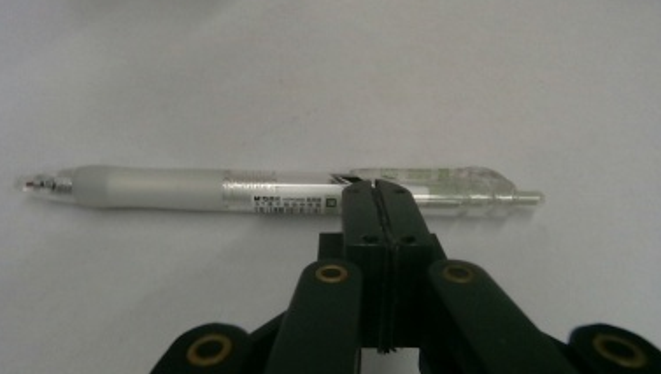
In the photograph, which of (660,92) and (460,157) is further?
(660,92)

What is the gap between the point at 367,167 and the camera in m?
0.123

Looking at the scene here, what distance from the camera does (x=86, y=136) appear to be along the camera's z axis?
116mm

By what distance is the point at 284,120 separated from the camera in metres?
0.127

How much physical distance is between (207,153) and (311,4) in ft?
0.247

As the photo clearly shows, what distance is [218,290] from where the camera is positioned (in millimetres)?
103

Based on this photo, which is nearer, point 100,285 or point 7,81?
point 100,285

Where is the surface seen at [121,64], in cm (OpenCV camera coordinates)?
(-7.0, -4.1, 12.8)

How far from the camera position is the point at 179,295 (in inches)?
3.97

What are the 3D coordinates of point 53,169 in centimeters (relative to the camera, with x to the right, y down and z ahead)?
(-8.1, -0.5, 11.1)

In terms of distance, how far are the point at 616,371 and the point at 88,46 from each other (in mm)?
161

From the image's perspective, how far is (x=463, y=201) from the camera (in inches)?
4.54

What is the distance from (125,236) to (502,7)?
170 mm

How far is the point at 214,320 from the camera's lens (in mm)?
99

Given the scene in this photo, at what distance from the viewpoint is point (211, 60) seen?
0.133 metres

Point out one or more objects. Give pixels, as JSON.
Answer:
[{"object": "clear pen", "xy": [225, 190]}]

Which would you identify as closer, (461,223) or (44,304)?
(44,304)

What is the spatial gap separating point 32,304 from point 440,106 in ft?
0.447
